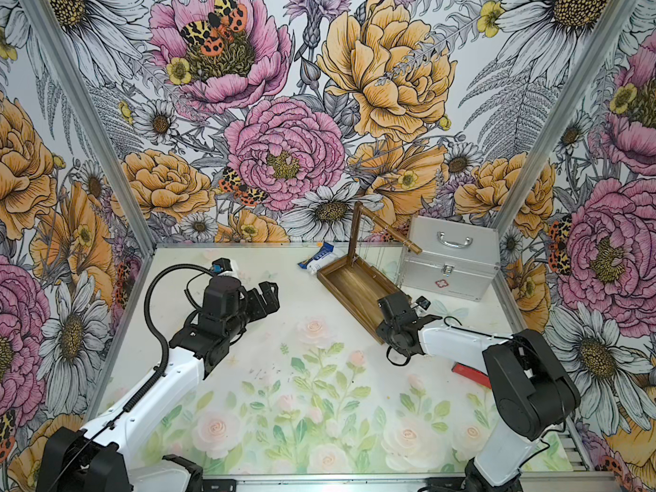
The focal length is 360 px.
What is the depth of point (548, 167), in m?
0.982
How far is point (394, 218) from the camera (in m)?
1.207
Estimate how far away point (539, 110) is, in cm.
92.5
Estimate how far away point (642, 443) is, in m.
0.720
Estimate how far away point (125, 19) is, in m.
0.773
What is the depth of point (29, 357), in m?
0.731
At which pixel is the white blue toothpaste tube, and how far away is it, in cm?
(320, 258), 115.8 cm
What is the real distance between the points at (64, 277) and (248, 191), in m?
0.543
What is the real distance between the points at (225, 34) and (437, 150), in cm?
61.8
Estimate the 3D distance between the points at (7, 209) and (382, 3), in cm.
85.7
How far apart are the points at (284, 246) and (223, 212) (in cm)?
23.7
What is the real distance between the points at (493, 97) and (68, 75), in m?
1.021
